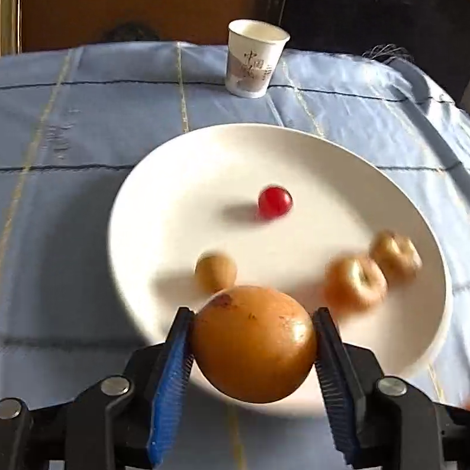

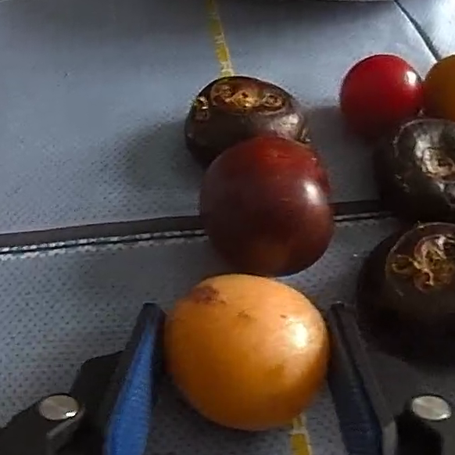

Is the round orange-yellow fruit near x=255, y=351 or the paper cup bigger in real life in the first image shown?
paper cup
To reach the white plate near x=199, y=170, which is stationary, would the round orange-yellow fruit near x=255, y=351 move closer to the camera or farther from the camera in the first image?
farther
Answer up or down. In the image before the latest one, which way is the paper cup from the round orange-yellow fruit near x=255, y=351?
up
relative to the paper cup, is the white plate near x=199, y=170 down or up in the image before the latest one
down
